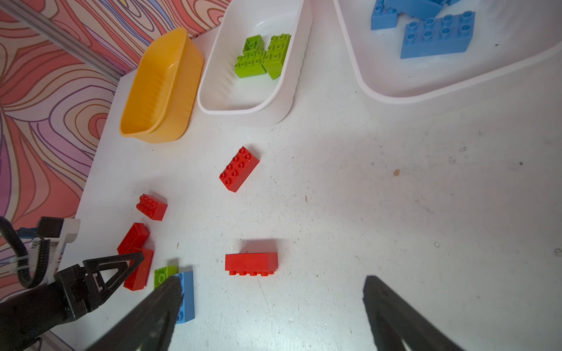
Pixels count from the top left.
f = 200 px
To point directly at the blue brick located at (442, 35), which way does the arm need to shift in the wrist camera view, upward or downward?
Answer: up
In this camera frame, is the blue lego located at (186, 315) above or below where the gripper is pointing, i.e. should it move up or down?
Answer: down
What's the remaining forward stroke to the lime green lego located at (274, 59), in metres? Roughly is fine.
Answer: 0.29
I'd like the distance from the camera to the blue lego located at (186, 315). Report lengths in metres. Roughly is fine.
Answer: 0.29
What's the fingertip-to-target distance if the target is the red lego located at (244, 162), in metres? Roughly is fine.
Answer: 0.23
Tell me whether the blue brick located at (442, 35) is left or right of the end effector.
Answer: right
how much further does the gripper need to advance to be level with the blue brick located at (442, 35)
Report lengths in metres. Roughly is fine.
Answer: 0.20
What direction, left or right, puts the gripper in line with the lime green lego located at (274, 59)?
Answer: right
